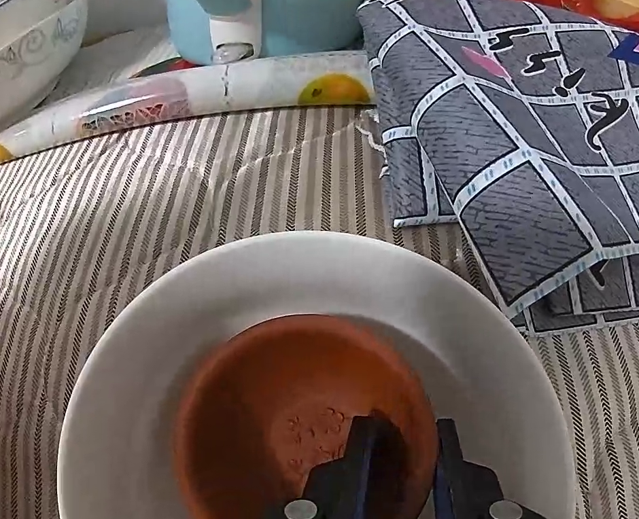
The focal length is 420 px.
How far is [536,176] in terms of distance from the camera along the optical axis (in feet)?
0.400

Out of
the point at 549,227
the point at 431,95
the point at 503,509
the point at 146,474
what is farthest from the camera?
the point at 431,95

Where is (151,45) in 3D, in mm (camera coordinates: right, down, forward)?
(-157, -193, 319)

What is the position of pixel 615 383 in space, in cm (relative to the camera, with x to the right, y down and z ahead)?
(12.3, 4.9, 13.8)

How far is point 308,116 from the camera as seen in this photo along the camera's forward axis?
9.24 inches

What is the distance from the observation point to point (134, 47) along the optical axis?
1.055 feet

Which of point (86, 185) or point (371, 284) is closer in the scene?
point (371, 284)

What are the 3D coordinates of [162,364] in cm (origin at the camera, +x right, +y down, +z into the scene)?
(-4.3, 2.6, 10.4)

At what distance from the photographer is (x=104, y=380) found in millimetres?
92

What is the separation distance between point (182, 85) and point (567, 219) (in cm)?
21.0

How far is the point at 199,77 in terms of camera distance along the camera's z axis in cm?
22.1

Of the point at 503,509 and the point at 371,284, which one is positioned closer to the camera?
the point at 503,509

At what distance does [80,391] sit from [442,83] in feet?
0.515

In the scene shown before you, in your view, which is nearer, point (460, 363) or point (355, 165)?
point (460, 363)

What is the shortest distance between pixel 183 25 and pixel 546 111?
9.12 inches

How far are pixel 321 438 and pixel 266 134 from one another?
6.67 inches

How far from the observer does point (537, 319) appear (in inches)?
6.02

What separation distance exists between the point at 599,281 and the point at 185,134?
233 mm

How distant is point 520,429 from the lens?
87mm

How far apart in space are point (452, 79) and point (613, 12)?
0.156 meters

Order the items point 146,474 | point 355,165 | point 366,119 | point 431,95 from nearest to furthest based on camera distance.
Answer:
1. point 146,474
2. point 431,95
3. point 355,165
4. point 366,119

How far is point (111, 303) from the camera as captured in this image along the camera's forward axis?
17.2cm

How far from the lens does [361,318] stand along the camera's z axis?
4.47 inches
